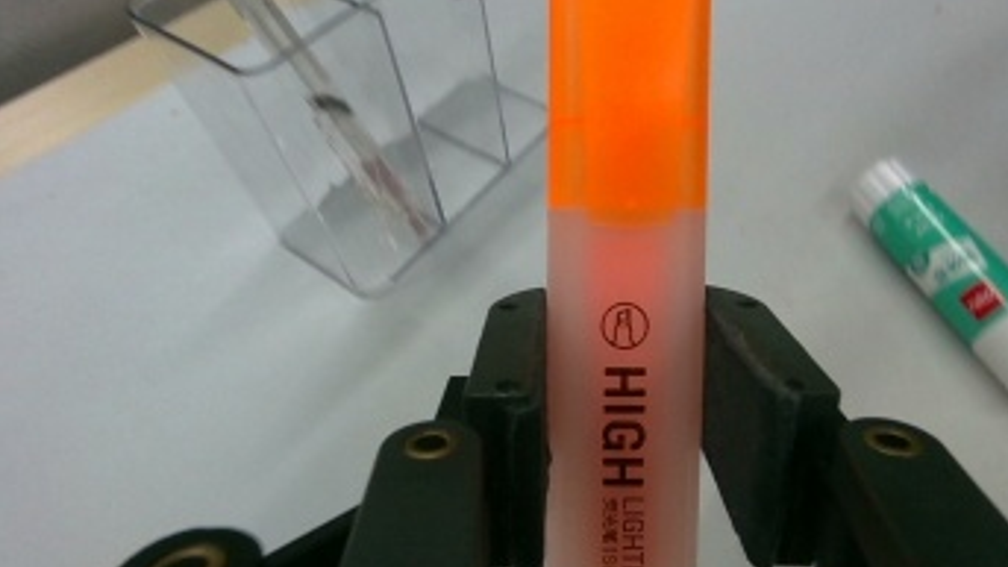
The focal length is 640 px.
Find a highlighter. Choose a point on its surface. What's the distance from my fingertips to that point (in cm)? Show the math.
Where the fingertips would meet: pixel (624, 339), depth ~ 11.4 cm
Highlighter: pixel (627, 30), depth ~ 8.1 cm
Forward = object depth - fingertip depth = 8.1 - 11.4 = -3.3 cm
Right of the fingertips ~ -0.2 cm
Down from the fingertips ~ -4.1 cm
Distance = sqrt(forward**2 + right**2 + down**2) = sqrt((-3.3)**2 + (-0.2)**2 + (-4.1)**2) = 5.3 cm
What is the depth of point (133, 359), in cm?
23.2
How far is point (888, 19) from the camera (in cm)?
32.5
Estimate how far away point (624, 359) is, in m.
0.084
